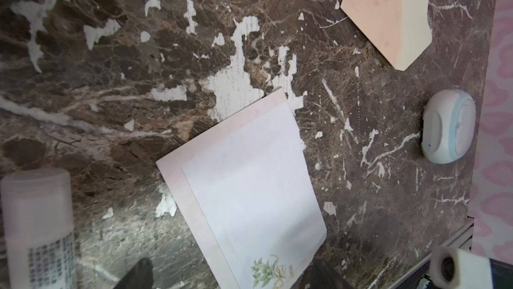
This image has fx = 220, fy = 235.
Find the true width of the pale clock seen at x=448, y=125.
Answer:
7.6 cm
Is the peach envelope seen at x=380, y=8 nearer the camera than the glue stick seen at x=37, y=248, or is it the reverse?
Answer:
the glue stick
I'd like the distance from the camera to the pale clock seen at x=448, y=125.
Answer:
30.1 cm
